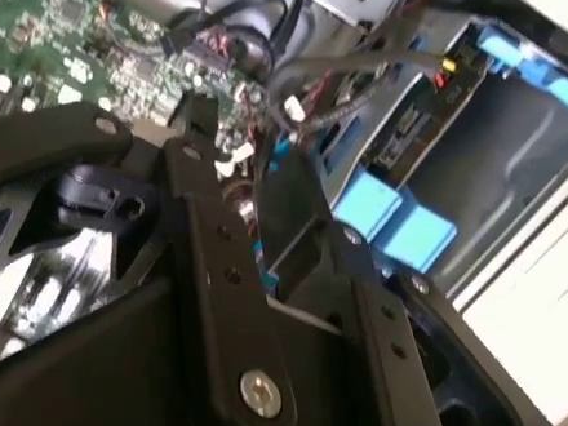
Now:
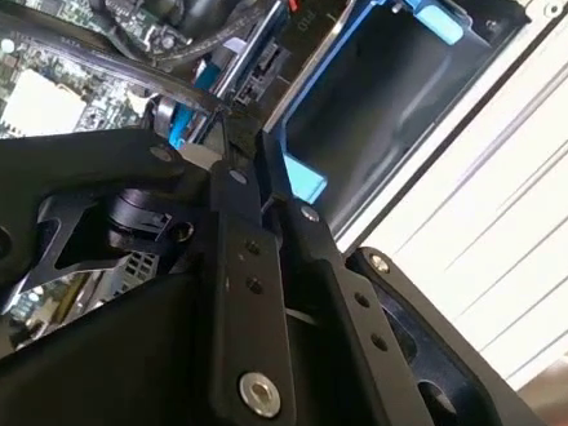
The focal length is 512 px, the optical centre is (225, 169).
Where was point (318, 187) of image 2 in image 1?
[448, 235]
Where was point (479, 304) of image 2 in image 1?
[537, 326]
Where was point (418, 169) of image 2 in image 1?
[547, 216]
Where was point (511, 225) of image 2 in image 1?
[567, 251]
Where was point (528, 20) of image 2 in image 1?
out of view
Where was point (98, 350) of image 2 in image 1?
on the gripper
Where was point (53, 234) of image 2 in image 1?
on the gripper
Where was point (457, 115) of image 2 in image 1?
out of view
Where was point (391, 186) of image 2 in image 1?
[523, 232]
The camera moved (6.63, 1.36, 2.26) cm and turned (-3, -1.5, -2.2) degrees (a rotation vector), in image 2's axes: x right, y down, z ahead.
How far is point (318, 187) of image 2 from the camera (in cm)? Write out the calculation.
Match in image 1: (448, 235)
Lens distortion: small
Without the rotation = (448, 235) rotated by (3, 1.5, 2.2) degrees = (461, 217)
Disparity in x = 461 - 318 = 143 px
Pixels from centre = 461 - 225 = 236 px
Depth = (focal length * move right - pixels from centre * move ahead) / disparity = (512 * 6.63 - 236 * 2.26) / 143 = (3394.56 - 533.36) / 143 = 2861.2 / 143 = 20.0 cm
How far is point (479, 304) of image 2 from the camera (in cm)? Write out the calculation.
Match in image 1: (537, 326)
Lens distortion: small
Without the rotation = (537, 326) rotated by (3, 1.5, 2.2) degrees = (545, 311)
Disparity in x = 545 - 479 = 66 px
Pixels from centre = 545 - 225 = 320 px
Depth = (focal length * move right - pixels from centre * move ahead) / disparity = (512 * 6.63 - 320 * 2.26) / 66 = (3394.56 - 723.2) / 66 = 2671.36 / 66 = 40.5 cm
